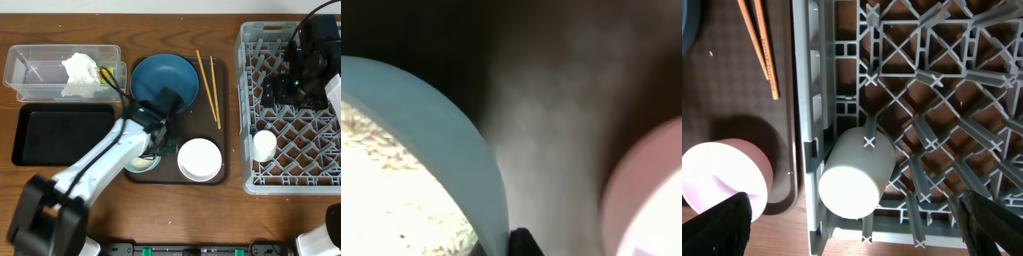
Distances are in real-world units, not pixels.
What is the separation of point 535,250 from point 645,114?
0.334 feet

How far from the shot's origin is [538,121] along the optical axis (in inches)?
5.99

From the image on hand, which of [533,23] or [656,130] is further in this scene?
[656,130]

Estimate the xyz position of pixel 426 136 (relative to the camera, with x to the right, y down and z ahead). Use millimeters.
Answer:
(-20, 2, 77)

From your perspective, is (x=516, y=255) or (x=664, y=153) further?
(x=664, y=153)

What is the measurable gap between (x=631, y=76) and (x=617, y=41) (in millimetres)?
18

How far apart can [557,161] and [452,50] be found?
7.0 centimetres

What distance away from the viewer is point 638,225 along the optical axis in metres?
0.12

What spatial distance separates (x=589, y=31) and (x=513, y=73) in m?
0.04

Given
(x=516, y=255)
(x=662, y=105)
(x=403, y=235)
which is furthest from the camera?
(x=662, y=105)

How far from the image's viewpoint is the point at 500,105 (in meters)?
0.15

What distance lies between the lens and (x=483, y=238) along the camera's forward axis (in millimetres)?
72

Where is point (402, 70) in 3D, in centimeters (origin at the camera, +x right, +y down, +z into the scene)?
(-4.2, -2.2, 12.8)

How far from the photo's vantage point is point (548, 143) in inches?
6.16

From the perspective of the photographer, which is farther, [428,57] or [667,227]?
[667,227]

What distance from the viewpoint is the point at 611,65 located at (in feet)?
0.48

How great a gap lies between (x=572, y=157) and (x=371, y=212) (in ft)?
0.30

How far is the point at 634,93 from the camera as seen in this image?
0.500 feet

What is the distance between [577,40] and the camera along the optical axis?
141mm

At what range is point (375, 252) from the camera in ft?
0.44

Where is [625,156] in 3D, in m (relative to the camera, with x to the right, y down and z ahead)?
(0.055, 0.013, 0.163)

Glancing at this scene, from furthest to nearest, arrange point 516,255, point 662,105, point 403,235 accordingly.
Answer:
point 662,105 > point 403,235 > point 516,255

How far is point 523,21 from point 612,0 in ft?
0.12
